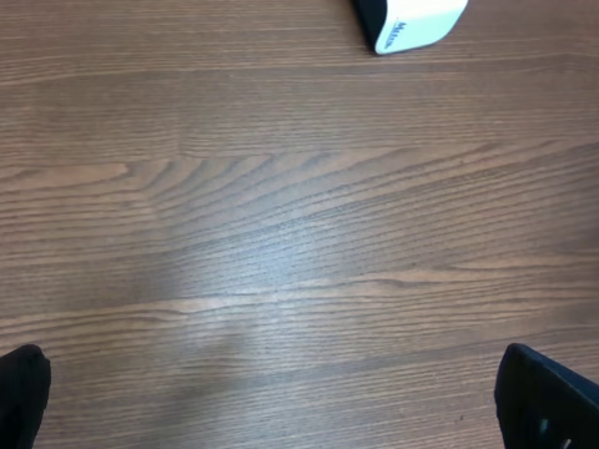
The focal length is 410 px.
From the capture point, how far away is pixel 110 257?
32.4 centimetres

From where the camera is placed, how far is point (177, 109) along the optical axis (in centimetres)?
36.4

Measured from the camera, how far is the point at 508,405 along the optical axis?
0.094 metres

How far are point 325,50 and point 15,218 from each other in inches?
12.87

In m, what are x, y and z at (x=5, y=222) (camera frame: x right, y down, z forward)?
(-0.241, -0.002, 0.309)

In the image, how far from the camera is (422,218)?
400mm

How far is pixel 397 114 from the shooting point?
41.8 centimetres

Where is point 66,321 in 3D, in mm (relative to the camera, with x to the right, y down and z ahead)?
(-186, 77, 306)

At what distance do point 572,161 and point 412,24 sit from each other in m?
0.229

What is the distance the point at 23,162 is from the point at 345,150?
288 millimetres

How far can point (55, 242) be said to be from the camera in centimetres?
31.6

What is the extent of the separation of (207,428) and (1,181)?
0.871 ft

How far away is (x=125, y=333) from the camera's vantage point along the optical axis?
0.316 m

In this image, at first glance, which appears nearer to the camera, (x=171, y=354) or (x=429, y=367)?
(x=171, y=354)

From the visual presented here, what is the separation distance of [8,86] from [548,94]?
0.546 meters

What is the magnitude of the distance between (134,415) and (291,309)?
15.2 cm

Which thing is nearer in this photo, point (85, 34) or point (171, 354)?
point (171, 354)

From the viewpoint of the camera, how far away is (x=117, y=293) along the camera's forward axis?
1.050 feet

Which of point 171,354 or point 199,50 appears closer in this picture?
point 171,354

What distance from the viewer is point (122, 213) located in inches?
13.14

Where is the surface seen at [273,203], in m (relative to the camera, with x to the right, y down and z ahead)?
(-0.024, -0.019, 0.368)
